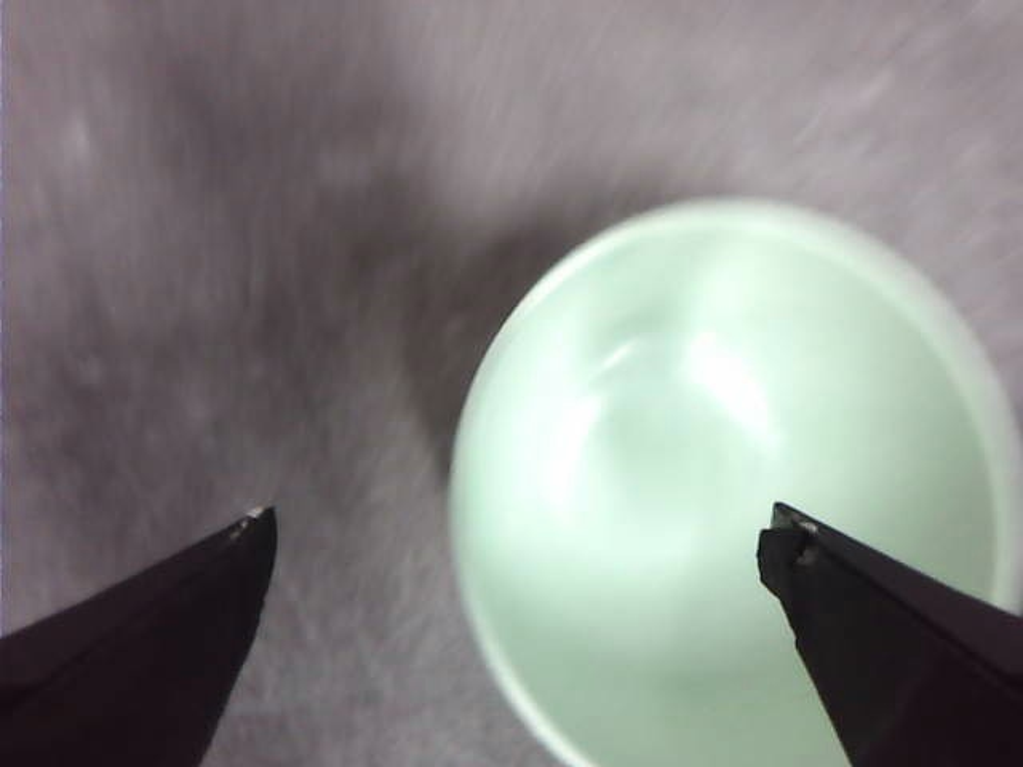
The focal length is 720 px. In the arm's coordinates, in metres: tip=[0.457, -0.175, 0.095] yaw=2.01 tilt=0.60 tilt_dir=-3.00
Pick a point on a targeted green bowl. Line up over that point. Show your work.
Targeted green bowl: at (723, 360)
Going straight down, the gripper lands at: (496, 533)
Gap right in the image ≈ 0.073 m
Gap up in the image ≈ 0.050 m
Image right, in the arm's axes = (cos(yaw), sin(yaw)) = (cos(2.01), sin(2.01)) = (-0.425, 0.905)
Image up, in the arm's axes = (-sin(yaw), cos(yaw)) = (-0.905, -0.425)
Move = gap right × image right + gap up × image up = 0.073 × (-0.425, 0.905) + 0.050 × (-0.905, -0.425) = (-0.076, 0.045) m
Goal = tip + move = (0.457, -0.175) + (-0.076, 0.045) = (0.381, -0.130) m
Length of the move = √((-0.076)² + 0.045²) = 0.088 m
Already lined up (within 0.02 m)? 0.088 ≥ 0.02, so no
